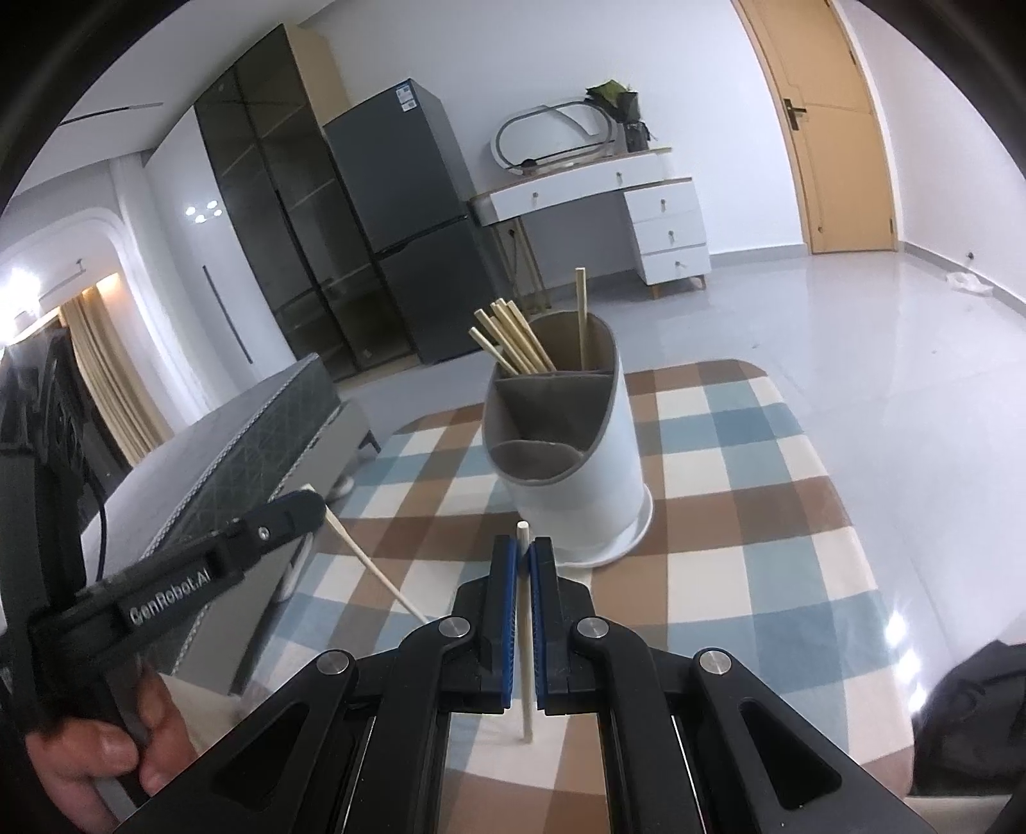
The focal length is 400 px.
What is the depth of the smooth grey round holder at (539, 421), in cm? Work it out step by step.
Real span ≈ 15.3 cm
Edges: (546, 373), (589, 566)
Apparent span = √((589 − 546)² + (566 − 373)²) = 198 px
Depth = focal length × real span / apparent span = 400 × 15.3 / 198 = 30.9 cm
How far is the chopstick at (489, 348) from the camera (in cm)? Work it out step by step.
Real span ≈ 5.2 cm
Edges: (470, 328), (516, 375)
Apparent span = √((516 − 470)² + (375 − 328)²) = 66 px
Depth = focal length × real span / apparent span = 400 × 5.2 / 66 = 31.5 cm
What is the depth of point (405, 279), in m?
1.68
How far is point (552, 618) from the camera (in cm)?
8.1
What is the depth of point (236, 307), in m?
1.90
